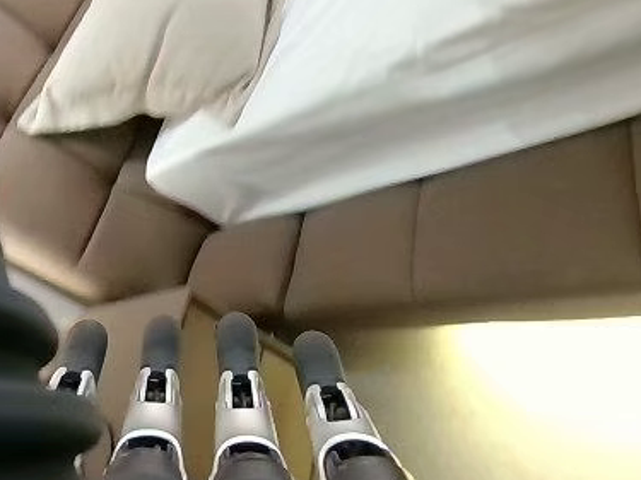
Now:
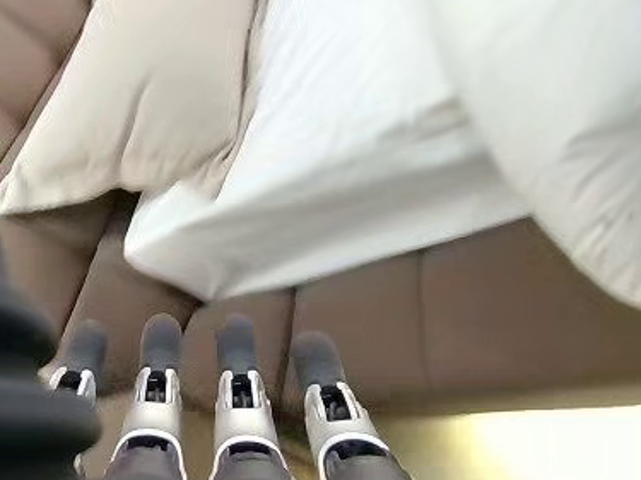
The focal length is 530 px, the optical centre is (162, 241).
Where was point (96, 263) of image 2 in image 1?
[118, 186]
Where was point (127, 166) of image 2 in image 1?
[151, 93]
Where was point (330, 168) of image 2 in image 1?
[343, 98]
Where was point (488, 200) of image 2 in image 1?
[487, 133]
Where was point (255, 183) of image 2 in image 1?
[271, 112]
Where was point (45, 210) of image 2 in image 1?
[73, 132]
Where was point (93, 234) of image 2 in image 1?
[117, 157]
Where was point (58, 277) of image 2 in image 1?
[82, 197]
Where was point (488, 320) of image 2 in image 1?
[472, 240]
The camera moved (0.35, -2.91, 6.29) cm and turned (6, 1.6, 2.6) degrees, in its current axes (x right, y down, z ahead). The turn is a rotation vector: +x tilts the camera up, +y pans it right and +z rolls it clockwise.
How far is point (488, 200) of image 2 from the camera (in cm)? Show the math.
Same point in image 1: (487, 133)
Lens distortion: too large to triangulate
Depth by eye ≈ 52.4 cm
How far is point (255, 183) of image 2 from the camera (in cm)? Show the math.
Same point in image 1: (271, 112)
Lens distortion: small
With the camera's turn undone = (271, 112) rotated by (-6, -1.6, -2.6) degrees = (249, 166)
Shift in y = 166 - 183 = -17 px
Pixels from centre = 166 - 241 = -75 px
Depth = (focal length * move down - pixels from centre * move ahead) / shift = (530 * (-2.91) - (-75) * 6.29) / (-17) = (-1542.3 - (-471.75)) / (-17) = -1070.55 / (-17) = 63.0 cm
